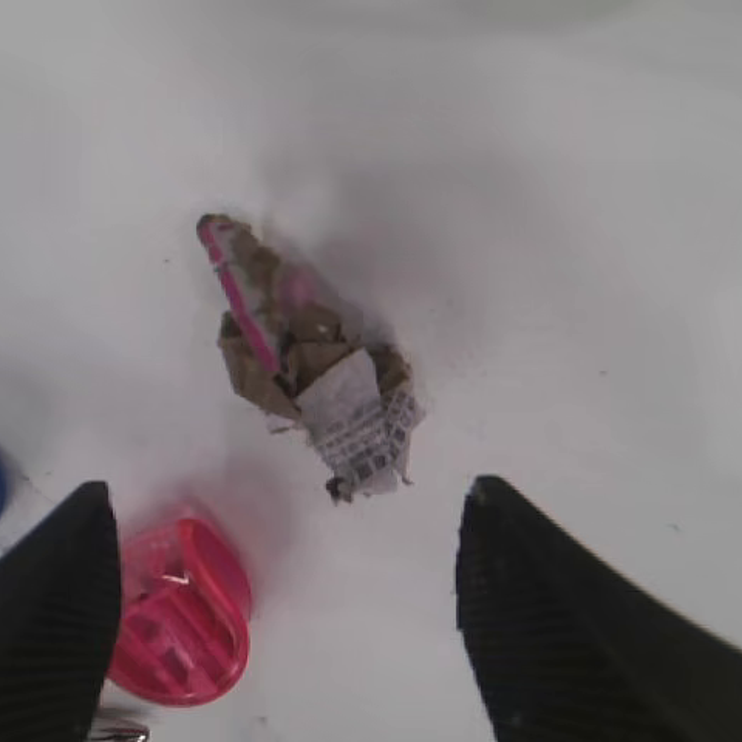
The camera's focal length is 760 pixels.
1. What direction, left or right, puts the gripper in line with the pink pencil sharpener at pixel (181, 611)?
left
